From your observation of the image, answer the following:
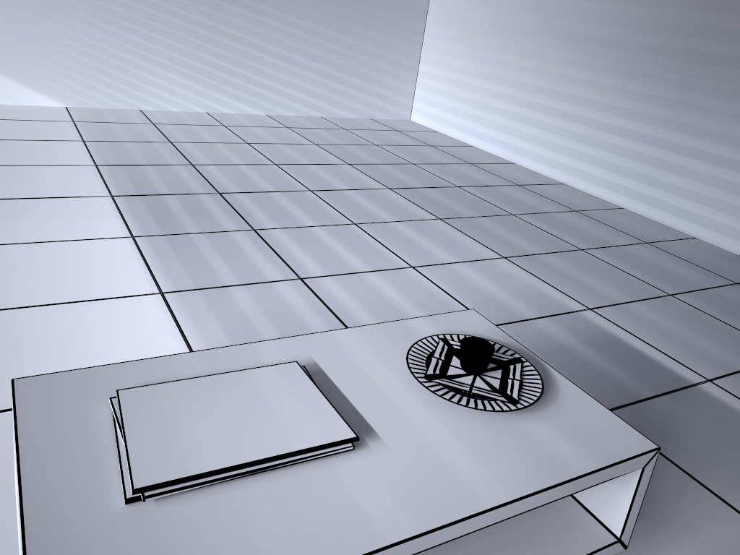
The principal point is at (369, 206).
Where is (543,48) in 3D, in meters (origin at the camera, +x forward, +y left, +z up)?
(5.45, -1.49, 1.36)

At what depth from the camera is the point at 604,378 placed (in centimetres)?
238

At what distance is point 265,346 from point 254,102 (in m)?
4.98

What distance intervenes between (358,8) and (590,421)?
5.64 metres

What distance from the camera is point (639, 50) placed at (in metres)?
4.65

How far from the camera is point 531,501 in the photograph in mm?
1186

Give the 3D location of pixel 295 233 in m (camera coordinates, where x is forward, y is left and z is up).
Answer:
(3.36, 0.39, -0.14)

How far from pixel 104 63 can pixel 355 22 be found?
8.04 ft

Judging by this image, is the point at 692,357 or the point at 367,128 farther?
the point at 367,128

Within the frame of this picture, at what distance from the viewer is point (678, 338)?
280 centimetres

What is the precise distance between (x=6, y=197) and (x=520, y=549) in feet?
9.85

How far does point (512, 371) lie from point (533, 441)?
0.23m

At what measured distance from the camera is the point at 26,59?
5164 mm

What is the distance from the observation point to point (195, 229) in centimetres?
322

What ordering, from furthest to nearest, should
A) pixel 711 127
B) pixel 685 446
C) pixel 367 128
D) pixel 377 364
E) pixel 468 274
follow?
pixel 367 128 → pixel 711 127 → pixel 468 274 → pixel 685 446 → pixel 377 364

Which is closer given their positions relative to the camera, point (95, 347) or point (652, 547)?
point (652, 547)

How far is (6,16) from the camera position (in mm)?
5002

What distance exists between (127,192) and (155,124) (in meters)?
1.82

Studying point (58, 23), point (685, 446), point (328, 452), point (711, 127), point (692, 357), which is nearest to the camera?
point (328, 452)

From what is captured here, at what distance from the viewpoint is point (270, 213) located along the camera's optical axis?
3597 millimetres

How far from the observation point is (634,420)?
84.6 inches

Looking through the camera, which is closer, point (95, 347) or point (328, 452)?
point (328, 452)

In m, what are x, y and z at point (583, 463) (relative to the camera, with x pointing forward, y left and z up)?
(1.28, -0.43, -0.52)
